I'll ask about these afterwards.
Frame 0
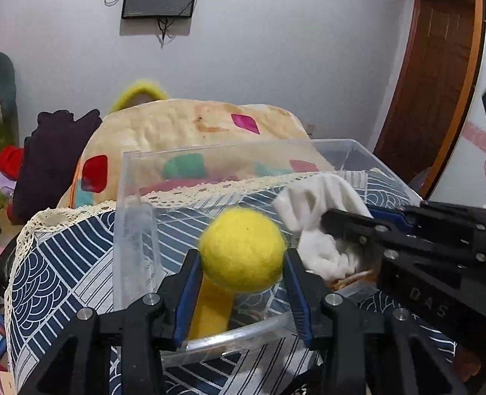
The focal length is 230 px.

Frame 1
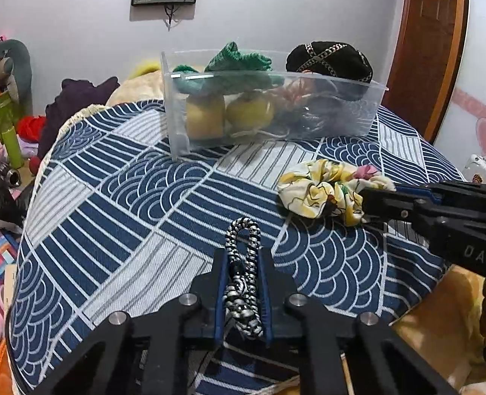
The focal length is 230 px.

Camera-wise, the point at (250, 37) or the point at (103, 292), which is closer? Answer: point at (103, 292)
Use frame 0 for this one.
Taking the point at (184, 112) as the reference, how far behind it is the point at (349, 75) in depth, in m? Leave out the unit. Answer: 0.97
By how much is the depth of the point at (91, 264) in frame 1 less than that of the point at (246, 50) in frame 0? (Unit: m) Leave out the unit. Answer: 1.15
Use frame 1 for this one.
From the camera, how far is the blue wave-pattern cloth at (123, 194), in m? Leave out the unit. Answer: 0.17
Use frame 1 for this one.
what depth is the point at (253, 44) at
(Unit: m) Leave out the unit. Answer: 1.39
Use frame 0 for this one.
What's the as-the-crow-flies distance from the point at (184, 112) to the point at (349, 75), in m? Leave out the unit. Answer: 1.63
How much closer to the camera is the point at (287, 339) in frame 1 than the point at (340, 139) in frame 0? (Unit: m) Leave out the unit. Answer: 0.19
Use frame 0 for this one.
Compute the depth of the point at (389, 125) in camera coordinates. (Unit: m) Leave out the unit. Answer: 1.92
